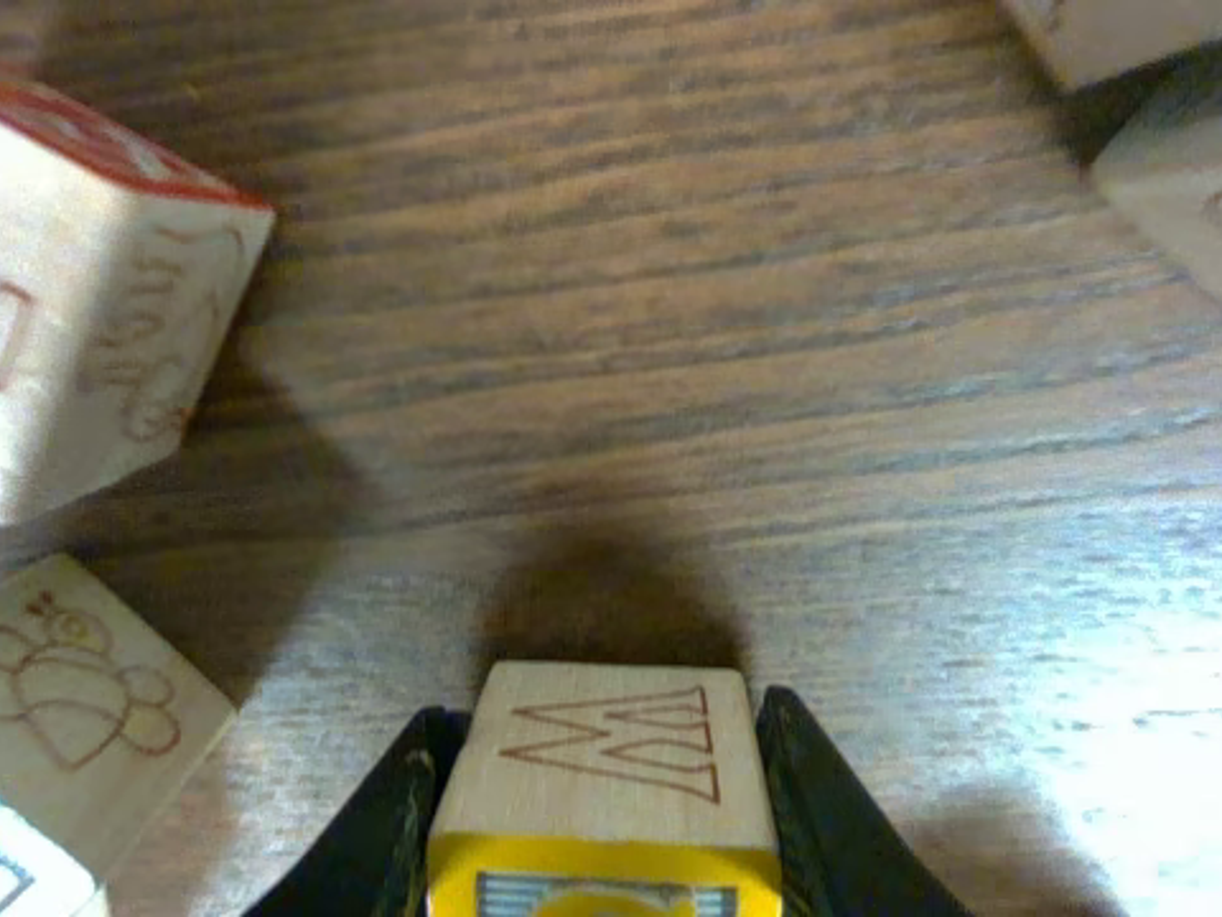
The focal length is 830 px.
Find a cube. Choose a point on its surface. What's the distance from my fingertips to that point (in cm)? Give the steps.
Where the fingertips would meet: pixel (579, 754), depth ≈ 9.5 cm
Cube: pixel (602, 816), depth ≈ 7.3 cm
Ahead = object depth - fingertip depth = 7.3 - 9.5 = -2.2 cm
Right of the fingertips ≈ 0.2 cm
Down from the fingertips ≈ -0.2 cm
Distance = √(ahead² + right² + down²) = √((-2.2)² + 0.2² + (-0.2)²) = 2.2 cm
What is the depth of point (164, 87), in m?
0.094
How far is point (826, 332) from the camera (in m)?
0.097
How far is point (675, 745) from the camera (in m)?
0.083
